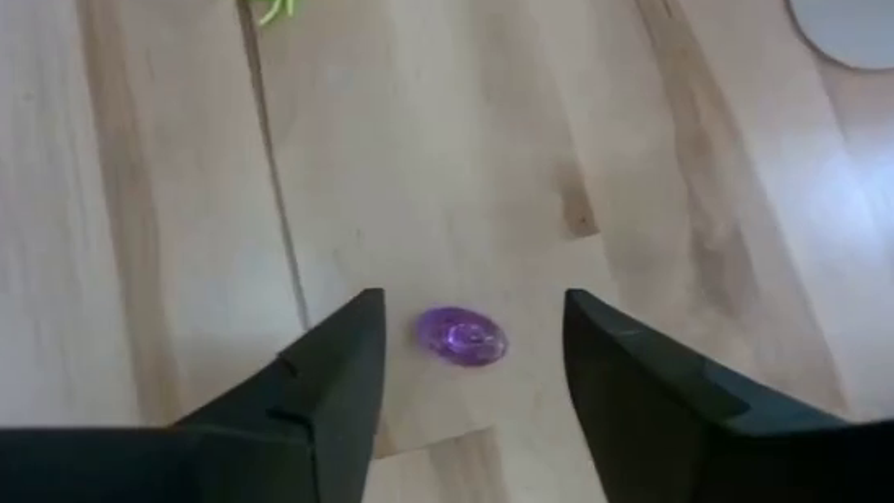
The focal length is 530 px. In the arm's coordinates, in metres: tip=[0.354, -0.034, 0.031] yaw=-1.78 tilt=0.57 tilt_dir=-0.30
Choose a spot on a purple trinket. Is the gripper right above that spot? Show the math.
Purple trinket: at (458, 332)
Spot straight below the gripper: (466, 324)
Gap right in the picture ≈ -0.003 m
Gap up in the picture ≈ -0.003 m
Picture right, in the arm's axes = (cos(yaw), sin(yaw)) = (cos(-1.78), sin(-1.78)) = (-0.208, -0.978)
Picture up, in the arm's axes = (-sin(yaw), cos(yaw)) = (0.978, -0.208)
Move = gap right · picture right + gap up · picture up = -0.003 · (-0.208, -0.978) + (-0.003) · (0.978, -0.208) = (-0.002, 0.004) m
Goal = tip + move = (0.354, -0.034) + (-0.002, 0.004) = (0.352, -0.030) m
Distance to move = √((-0.002)² + 0.004²) = 0.004 m
Lined up (within 0.02 m)? 0.004 < 0.02, so yes
